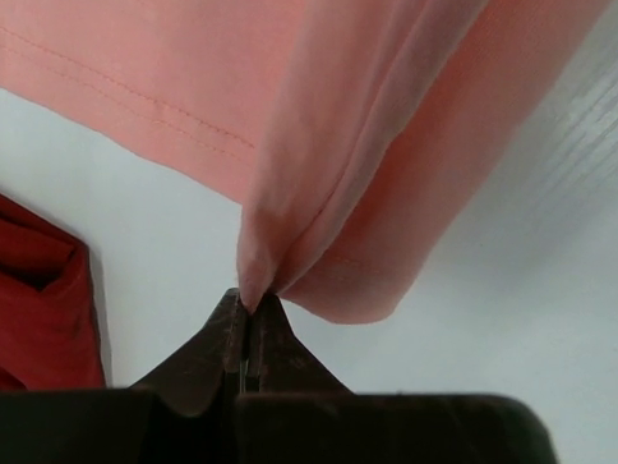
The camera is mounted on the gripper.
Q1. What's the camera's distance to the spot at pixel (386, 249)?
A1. About 15.0 centimeters

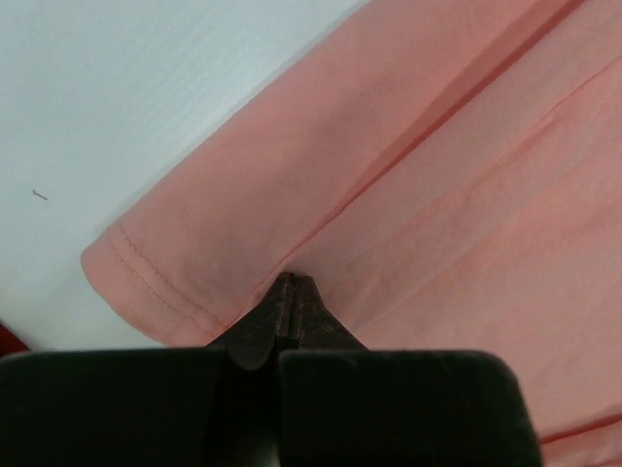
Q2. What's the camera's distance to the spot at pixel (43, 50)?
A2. About 12.9 centimeters

